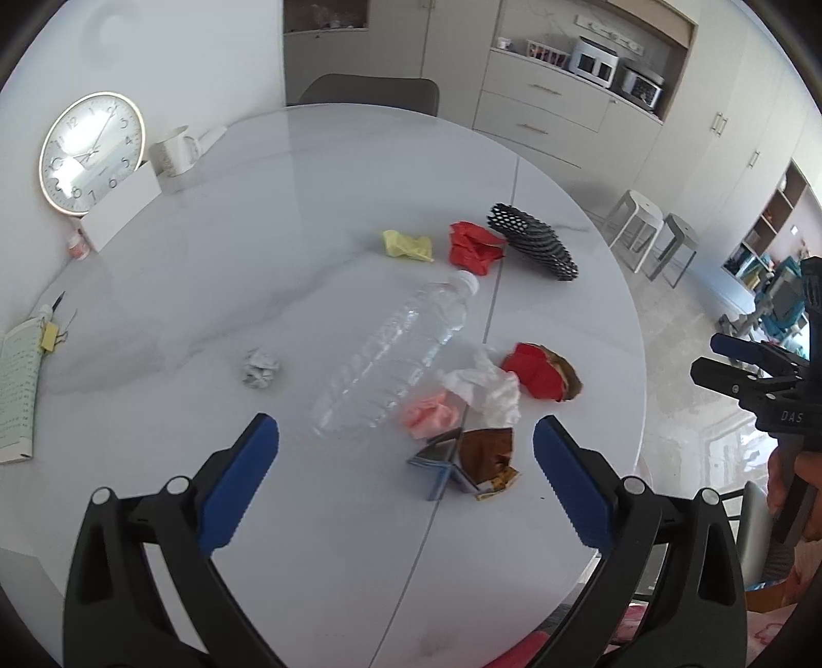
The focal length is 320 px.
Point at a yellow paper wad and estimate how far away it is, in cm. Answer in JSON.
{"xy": [409, 245], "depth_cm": 39.0}
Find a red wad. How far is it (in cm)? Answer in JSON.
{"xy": [475, 251], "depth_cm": 39.0}
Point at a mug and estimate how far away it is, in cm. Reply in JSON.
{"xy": [172, 152], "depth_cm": 45.9}
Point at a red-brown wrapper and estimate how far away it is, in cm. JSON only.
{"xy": [545, 371], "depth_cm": 28.3}
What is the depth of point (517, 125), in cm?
164.0
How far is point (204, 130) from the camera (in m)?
0.600
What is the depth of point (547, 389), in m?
0.294
